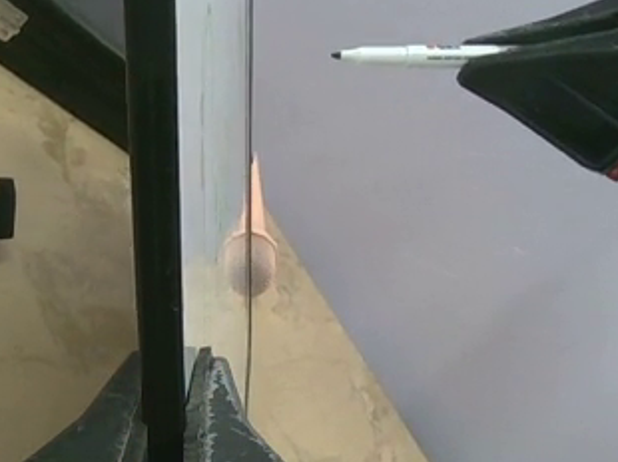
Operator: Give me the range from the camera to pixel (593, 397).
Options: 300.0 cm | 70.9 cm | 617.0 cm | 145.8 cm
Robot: 70.9 cm
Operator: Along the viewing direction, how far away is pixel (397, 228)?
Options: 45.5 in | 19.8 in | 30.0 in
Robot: 30.0 in
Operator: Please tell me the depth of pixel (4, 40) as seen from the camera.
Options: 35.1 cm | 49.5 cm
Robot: 49.5 cm
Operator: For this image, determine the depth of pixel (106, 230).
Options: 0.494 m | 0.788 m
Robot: 0.494 m
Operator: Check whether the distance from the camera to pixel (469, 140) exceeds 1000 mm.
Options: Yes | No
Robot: No
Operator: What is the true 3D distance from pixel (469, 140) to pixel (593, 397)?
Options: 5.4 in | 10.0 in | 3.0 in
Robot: 10.0 in
